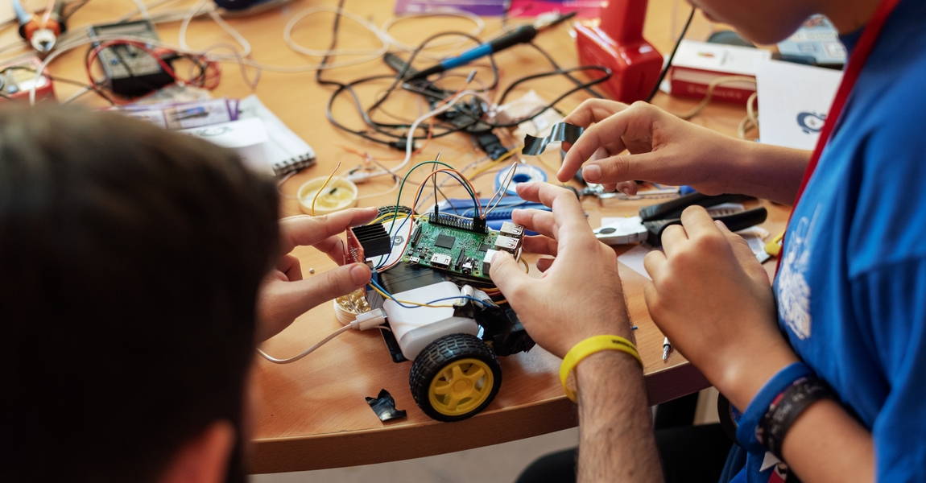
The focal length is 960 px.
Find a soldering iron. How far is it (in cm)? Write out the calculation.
Location: (494, 45)
Endpoints: (406, 79), (574, 12)
Apparent size = √((574 - 406)² + (79 - 12)²) = 181 px
True size ≈ 20.0 cm
Distance from the camera = focal length × true size / apparent size = 960 × 20.0 / 181 = 106.1 cm
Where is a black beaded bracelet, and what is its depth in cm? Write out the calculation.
Location: (789, 410)
Endpoints: (761, 443), (816, 378)
Apparent size = √((816 - 761)² + (443 - 378)²) = 85 px
True size ≈ 5.7 cm
Distance from the camera = focal length × true size / apparent size = 960 × 5.7 / 85 = 64.4 cm
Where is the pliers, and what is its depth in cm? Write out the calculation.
Location: (672, 216)
Endpoints: (594, 233), (763, 208)
Apparent size = √((763 - 594)² + (233 - 208)²) = 171 px
True size ≈ 14.9 cm
Distance from the camera = focal length × true size / apparent size = 960 × 14.9 / 171 = 83.6 cm
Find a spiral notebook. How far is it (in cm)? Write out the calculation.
Location: (276, 141)
Endpoints: (241, 100), (299, 169)
Apparent size = √((299 - 241)² + (169 - 100)²) = 90 px
True size ≈ 8.8 cm
Distance from the camera = focal length × true size / apparent size = 960 × 8.8 / 90 = 93.9 cm
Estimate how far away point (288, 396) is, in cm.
72.3
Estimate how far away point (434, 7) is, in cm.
117.6
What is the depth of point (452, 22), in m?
1.151
